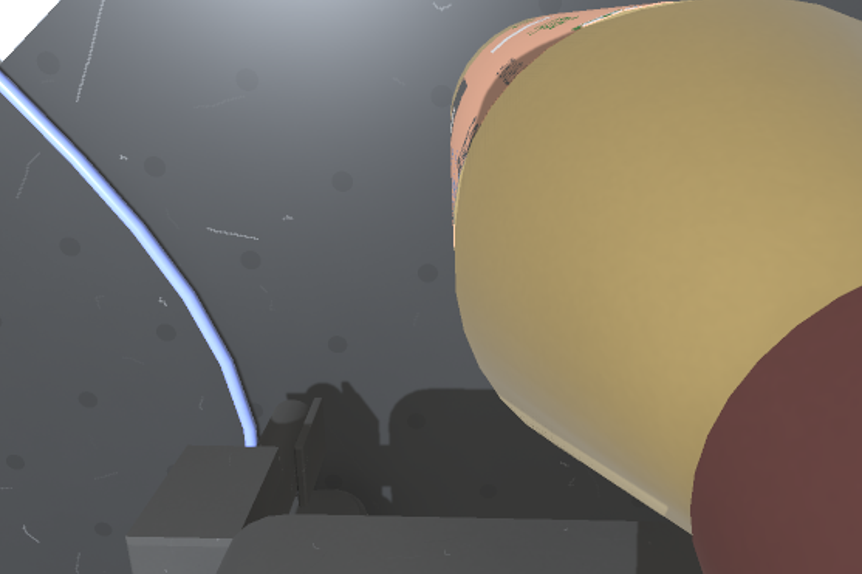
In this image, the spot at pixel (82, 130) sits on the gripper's left.
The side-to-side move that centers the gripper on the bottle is 0.7cm right.
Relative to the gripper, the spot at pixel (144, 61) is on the left.
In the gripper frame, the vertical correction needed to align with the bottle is 9.5cm up.
